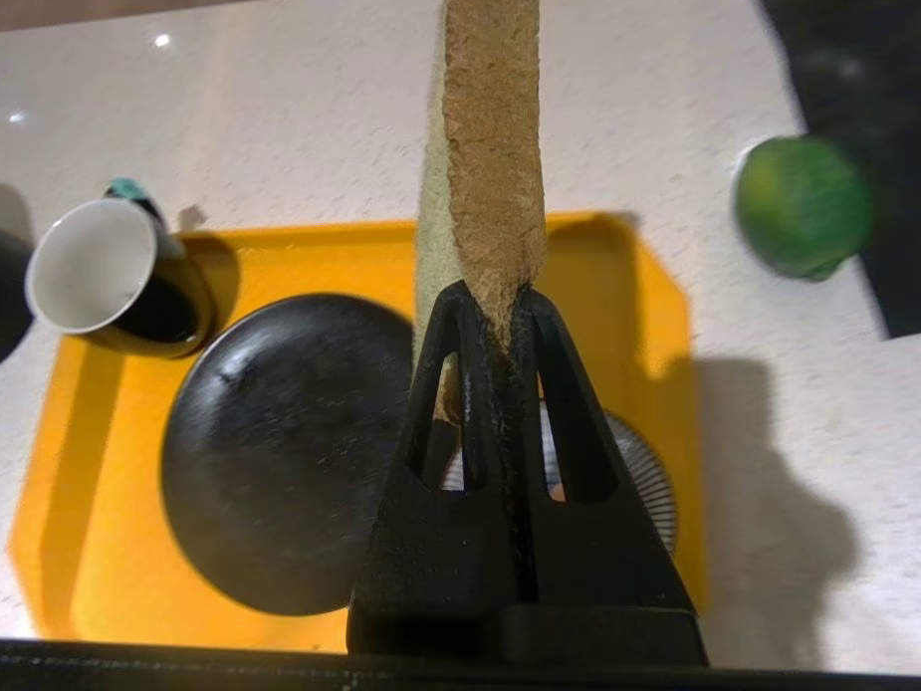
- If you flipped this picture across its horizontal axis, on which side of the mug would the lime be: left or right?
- right
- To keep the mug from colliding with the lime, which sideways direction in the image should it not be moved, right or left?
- right
